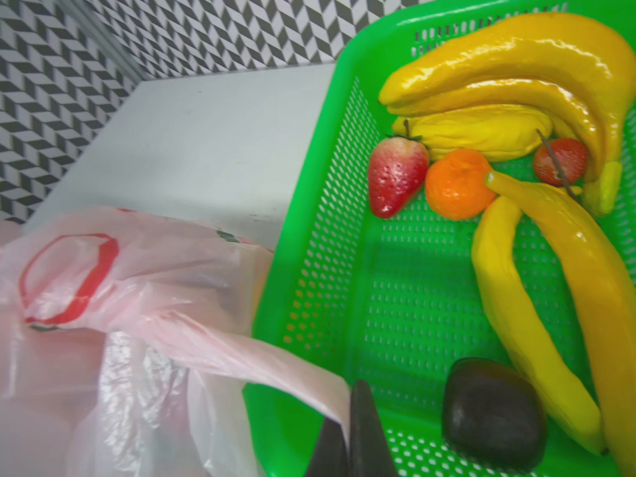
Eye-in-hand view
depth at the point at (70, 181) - 56.2 cm
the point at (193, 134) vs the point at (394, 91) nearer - The point at (394, 91)
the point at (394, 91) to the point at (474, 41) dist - 6.6 cm
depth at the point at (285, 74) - 50.2 cm
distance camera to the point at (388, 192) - 25.5 cm
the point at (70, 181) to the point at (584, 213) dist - 77.9 cm
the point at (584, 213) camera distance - 18.0 cm
